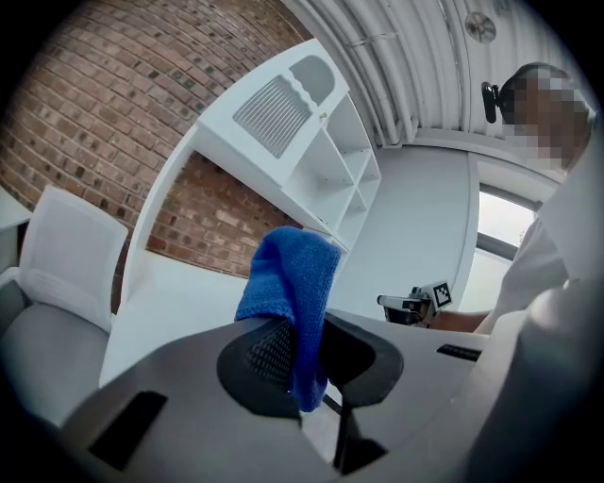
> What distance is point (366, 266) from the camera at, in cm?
115.0 centimeters
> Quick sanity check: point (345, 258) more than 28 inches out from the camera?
Yes
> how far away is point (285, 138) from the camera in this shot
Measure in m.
0.387 meters
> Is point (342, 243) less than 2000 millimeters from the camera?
Yes
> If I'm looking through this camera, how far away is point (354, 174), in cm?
78.4 centimeters
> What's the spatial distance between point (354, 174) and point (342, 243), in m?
0.425 meters
